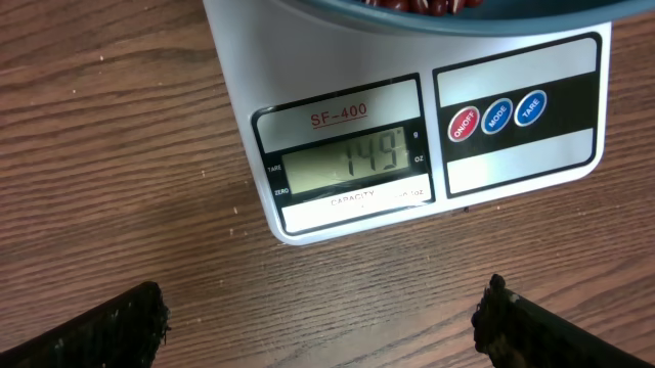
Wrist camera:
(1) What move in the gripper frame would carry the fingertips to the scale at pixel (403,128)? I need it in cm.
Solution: It's 3.2 centimeters right, 3.3 centimeters up and 6.3 centimeters forward in the gripper's frame.
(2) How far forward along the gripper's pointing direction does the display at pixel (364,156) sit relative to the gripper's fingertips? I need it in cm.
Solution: I'd say 6.0 centimeters.
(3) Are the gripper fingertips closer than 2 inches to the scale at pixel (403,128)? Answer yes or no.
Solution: No
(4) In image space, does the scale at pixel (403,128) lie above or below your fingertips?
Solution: In the picture, the scale at pixel (403,128) is above the fingertips.
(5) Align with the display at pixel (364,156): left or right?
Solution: Right, no doubt.
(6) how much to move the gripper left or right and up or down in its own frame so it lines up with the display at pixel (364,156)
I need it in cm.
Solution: Go 1.6 centimeters right and 2.2 centimeters up.
